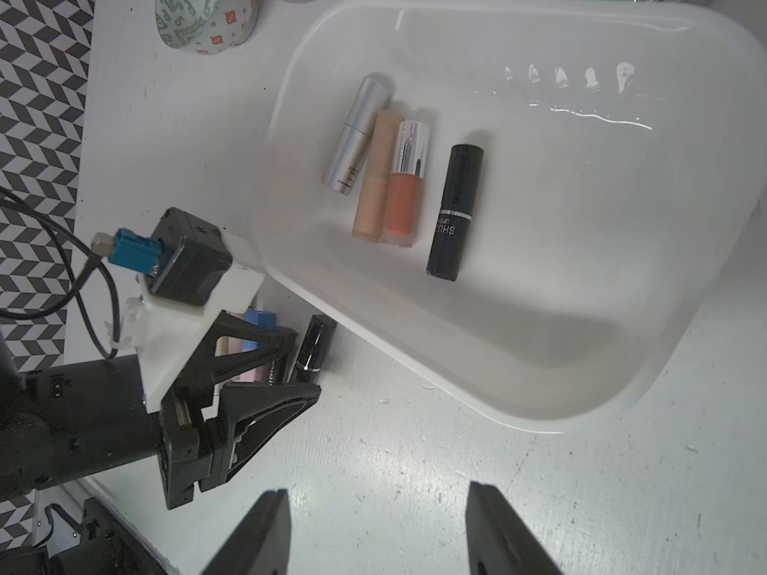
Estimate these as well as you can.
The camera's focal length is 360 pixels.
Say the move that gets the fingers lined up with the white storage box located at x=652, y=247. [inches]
right by 5.6 inches, then up by 1.0 inches
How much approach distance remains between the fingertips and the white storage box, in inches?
4.4 inches
